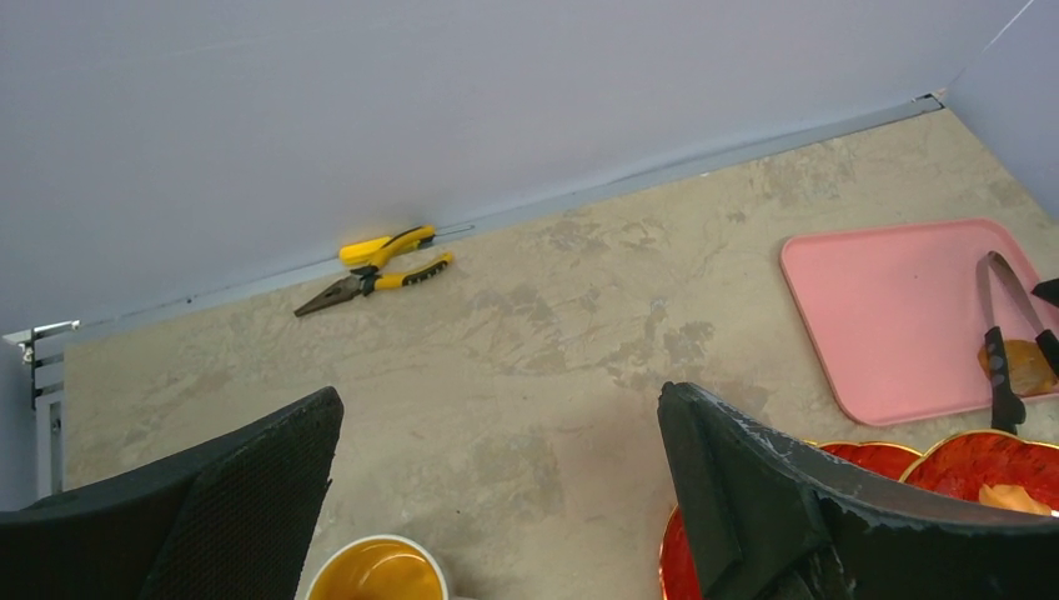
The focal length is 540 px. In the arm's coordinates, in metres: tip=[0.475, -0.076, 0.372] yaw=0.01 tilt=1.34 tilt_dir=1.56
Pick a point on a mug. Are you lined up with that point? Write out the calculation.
Mug: at (387, 575)
Spot straight below the gripper: (493, 535)
Offset right in the image ≈ -0.081 m
Offset up in the image ≈ -0.032 m
Image right, in the arm's axes = (cos(yaw), sin(yaw)) = (cos(0.01), sin(0.01)) = (1.000, 0.010)
Image up, in the arm's axes = (-sin(yaw), cos(yaw)) = (-0.010, 1.000)
Move = offset right × image right + offset up × image up = -0.081 × (1.000, 0.010) + (-0.032) × (-0.010, 1.000) = (-0.081, -0.033) m
New position = tip + move = (0.475, -0.076) + (-0.081, -0.033) = (0.394, -0.109) m
Distance to move = √((-0.081)² + (-0.033)²) = 0.087 m
Lined up (within 0.02 m)? 0.087 ≥ 0.02, so no
